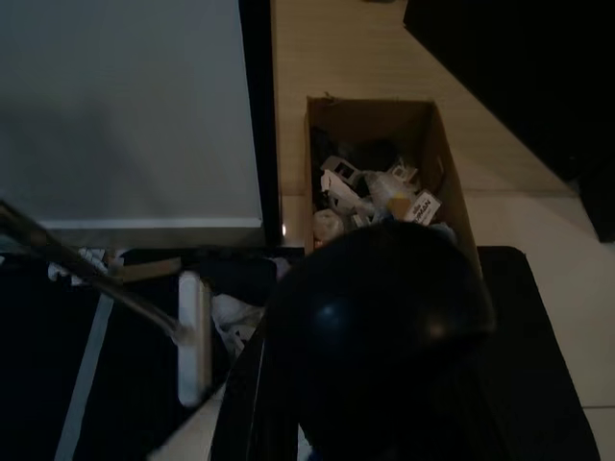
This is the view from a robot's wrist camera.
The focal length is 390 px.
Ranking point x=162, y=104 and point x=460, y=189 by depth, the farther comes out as point x=460, y=189.
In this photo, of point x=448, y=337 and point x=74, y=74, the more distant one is point x=74, y=74.
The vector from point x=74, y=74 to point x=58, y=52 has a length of 2.9cm.
